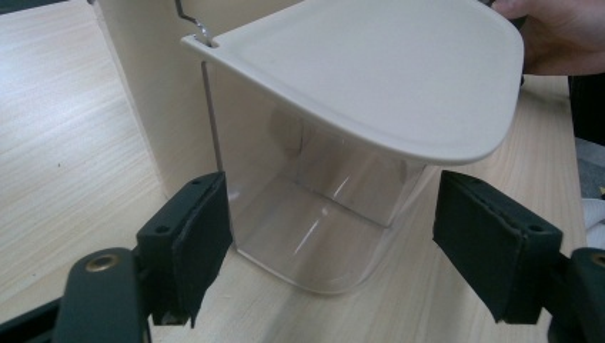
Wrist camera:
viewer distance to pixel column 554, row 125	12.4 in
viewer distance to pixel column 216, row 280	6.6 in
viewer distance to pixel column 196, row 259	3.0 in
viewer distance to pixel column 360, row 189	8.9 in
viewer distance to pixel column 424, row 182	9.3 in
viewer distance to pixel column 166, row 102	4.9 in
